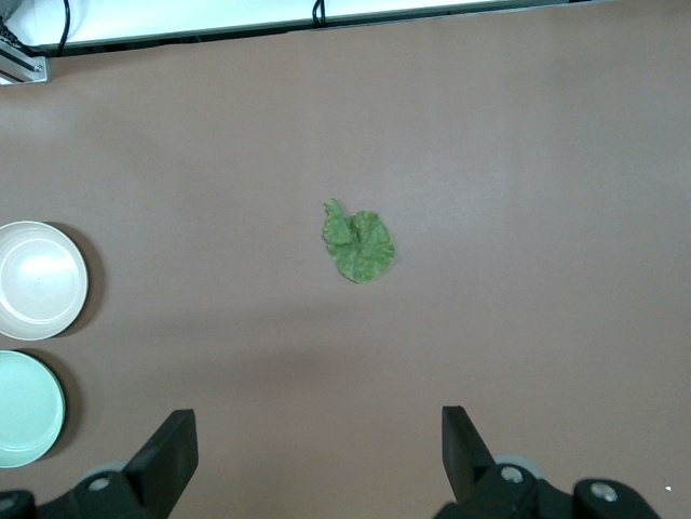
**How far is the spot at (146, 397) from me, looking through this camera? (Unit: centimetres) Return JSON.**
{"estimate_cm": 71.5}

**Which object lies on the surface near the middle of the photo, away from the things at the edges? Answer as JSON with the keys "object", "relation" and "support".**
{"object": "leaf", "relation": "on", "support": "brownish surface"}

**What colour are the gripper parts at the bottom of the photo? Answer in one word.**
Black

**What's the camera's distance to the spot at (230, 117)? (Unit: centimetres) Return JSON.**
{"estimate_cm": 69.3}

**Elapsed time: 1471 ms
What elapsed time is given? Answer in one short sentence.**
The elapsed time is 1471 ms.

**Depth of the beige plate seen at (41, 279) from the viewer? (Unit: centimetres) Return JSON.**
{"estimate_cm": 70.1}

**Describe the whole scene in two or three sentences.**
A plain brownish surface holds a single green leaf near the middle and two round plates at the left edge, one whitish and one pale green. Two black gripper parts reach in from the bottom. A bright strip with a dark edge and some black cables runs along the top.

**Quick check: how far is the beige plate seen at (41, 279) from the mint plate seen at (27, 409)? (Unit: centimetres) Return JSON.**
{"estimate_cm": 22.2}

